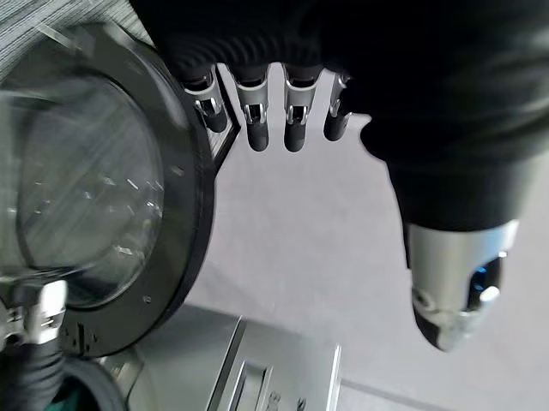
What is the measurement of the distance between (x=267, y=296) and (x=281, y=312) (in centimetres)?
6.7

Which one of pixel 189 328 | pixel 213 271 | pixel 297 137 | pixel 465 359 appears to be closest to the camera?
pixel 297 137

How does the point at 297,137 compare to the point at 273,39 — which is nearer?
the point at 273,39

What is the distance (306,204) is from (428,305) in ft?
2.846

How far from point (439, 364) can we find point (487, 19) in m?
0.838

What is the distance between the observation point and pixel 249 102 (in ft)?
0.571

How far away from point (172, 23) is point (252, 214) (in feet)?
2.927

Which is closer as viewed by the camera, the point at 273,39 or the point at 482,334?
the point at 273,39

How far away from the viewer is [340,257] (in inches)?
34.12

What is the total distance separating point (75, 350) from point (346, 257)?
70.4cm

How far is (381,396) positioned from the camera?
67.6 cm

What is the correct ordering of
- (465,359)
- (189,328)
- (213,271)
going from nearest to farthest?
(189,328), (465,359), (213,271)

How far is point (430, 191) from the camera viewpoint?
91 millimetres

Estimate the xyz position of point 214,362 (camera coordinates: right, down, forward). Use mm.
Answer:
(-84, 180, 341)

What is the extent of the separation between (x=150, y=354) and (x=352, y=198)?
2.609ft

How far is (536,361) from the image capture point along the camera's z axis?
663mm

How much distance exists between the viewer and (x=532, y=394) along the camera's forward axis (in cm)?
63.3

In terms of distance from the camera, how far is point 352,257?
33.94 inches

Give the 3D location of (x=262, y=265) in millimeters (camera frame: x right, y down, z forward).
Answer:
(-59, 146, 884)

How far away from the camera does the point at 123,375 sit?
0.347m

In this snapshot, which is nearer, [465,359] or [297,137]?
[297,137]

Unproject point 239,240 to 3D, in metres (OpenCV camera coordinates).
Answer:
(-0.144, 0.068, 0.940)

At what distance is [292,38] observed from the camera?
3.60 inches
